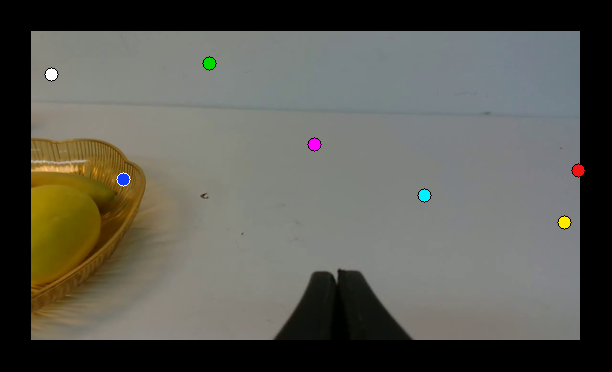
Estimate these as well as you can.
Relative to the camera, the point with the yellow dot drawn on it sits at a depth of 381 millimeters.
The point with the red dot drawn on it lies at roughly 451 millimeters from the camera.
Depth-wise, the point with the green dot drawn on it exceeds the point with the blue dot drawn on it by 139 millimeters.
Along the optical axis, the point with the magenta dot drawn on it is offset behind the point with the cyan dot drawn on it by 81 millimeters.
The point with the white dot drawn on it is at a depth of 563 millimeters.
